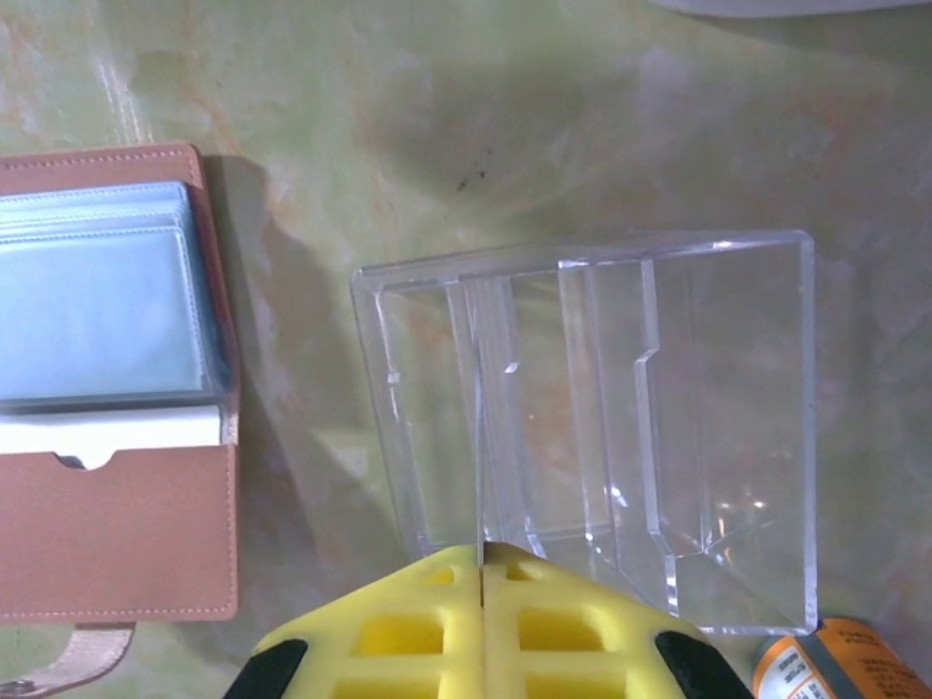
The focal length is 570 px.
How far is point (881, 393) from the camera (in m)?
0.192
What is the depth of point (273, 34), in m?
0.174
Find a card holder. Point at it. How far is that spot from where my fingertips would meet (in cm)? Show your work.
Where the fingertips would meet: at (480, 572), depth: about 9.3 cm
Card holder: at (124, 542), depth: about 19.2 cm
Forward = object depth - fingertip depth = 19.2 - 9.3 = 9.9 cm
Right of the fingertips: about -12.0 cm
Down from the fingertips: about 2.9 cm
Distance = sqrt(forward^2 + right^2 + down^2) = sqrt(9.9^2 + (-12.0)^2 + 2.9^2) = 15.8 cm
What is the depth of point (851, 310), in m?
0.186
